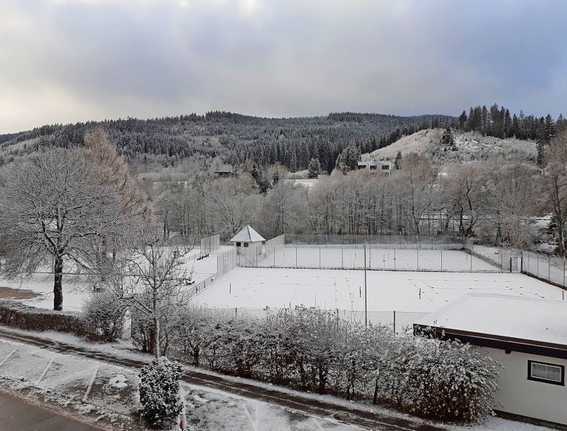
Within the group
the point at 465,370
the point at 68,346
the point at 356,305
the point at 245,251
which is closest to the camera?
the point at 465,370

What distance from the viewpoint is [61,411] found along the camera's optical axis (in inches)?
394

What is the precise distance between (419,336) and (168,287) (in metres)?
6.73

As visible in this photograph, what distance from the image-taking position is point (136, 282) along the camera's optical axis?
524 inches

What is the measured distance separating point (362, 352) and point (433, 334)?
189cm

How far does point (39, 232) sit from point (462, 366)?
17.1m

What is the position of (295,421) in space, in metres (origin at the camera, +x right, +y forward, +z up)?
(0.27, 9.71, -4.51)

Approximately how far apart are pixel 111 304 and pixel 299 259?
91.5 ft

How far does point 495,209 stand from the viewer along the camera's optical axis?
50733mm

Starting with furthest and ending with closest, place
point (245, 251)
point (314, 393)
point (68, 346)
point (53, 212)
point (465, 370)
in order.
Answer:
point (245, 251) > point (53, 212) > point (68, 346) > point (314, 393) > point (465, 370)

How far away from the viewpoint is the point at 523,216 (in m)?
46.6

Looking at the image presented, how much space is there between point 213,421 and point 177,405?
34.3 inches

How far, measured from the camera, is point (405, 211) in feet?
199

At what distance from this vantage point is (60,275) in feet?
61.0

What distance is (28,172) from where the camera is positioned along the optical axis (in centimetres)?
2052

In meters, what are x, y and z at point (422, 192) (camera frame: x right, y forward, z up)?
(18.81, 59.91, 3.13)

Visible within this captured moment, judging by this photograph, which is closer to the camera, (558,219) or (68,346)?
(68,346)

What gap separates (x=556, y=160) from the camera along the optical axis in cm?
4087

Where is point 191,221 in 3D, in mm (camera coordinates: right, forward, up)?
(-14140, 67605, -857)

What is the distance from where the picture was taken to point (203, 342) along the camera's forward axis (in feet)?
42.1

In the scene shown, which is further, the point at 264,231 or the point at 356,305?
the point at 264,231

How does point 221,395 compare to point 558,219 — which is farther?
point 558,219

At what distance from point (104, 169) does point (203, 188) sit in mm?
39645
